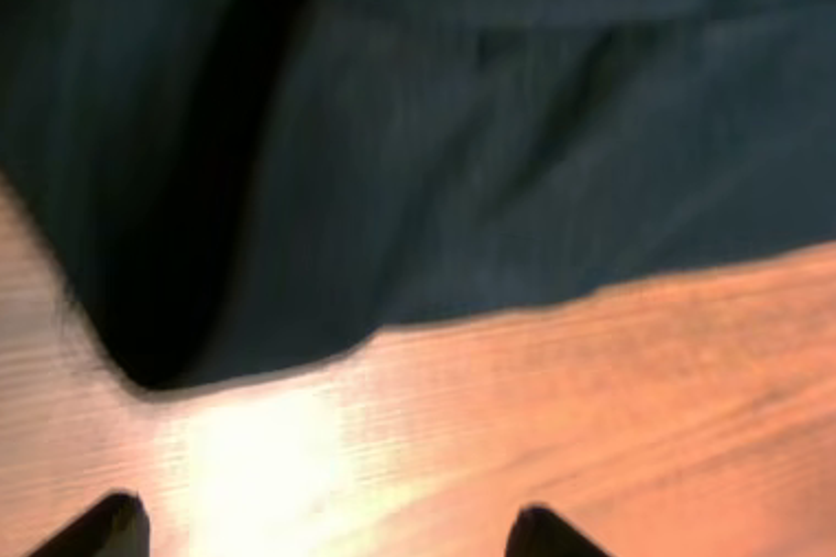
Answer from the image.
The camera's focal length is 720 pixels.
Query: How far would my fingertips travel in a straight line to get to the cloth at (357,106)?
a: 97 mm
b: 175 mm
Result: a
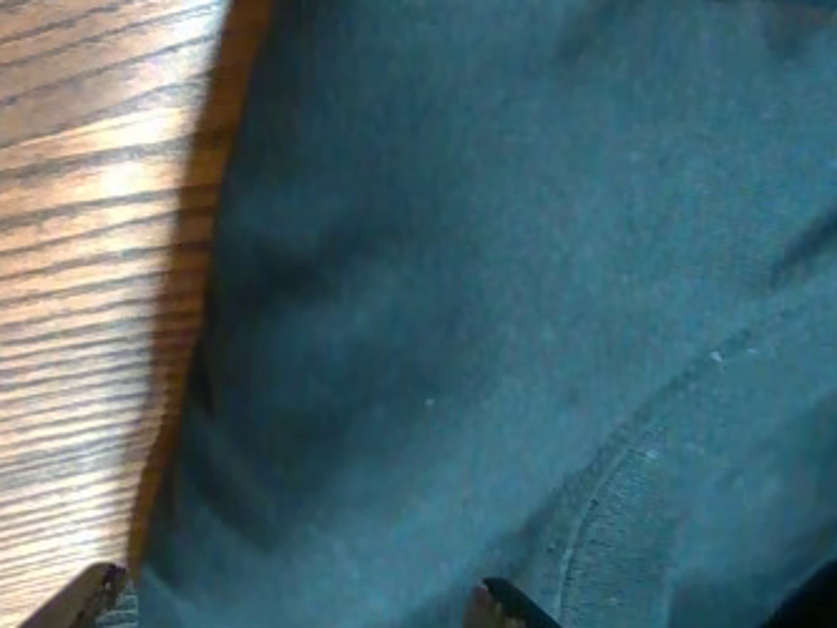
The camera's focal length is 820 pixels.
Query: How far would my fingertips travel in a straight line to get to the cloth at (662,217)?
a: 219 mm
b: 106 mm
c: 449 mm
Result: b
